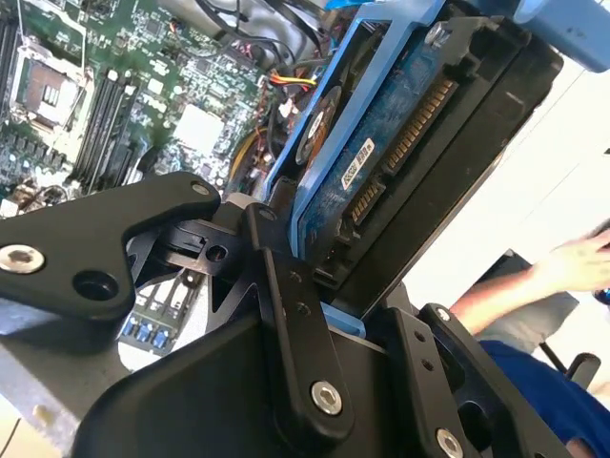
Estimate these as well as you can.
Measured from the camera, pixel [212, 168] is 0.463 m away.
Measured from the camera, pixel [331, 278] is 0.109 m away.
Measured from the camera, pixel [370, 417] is 0.076 m away.
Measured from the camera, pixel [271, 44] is 0.402 m away.
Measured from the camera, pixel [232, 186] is 0.402 m away.
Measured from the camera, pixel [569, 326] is 1.081 m away.
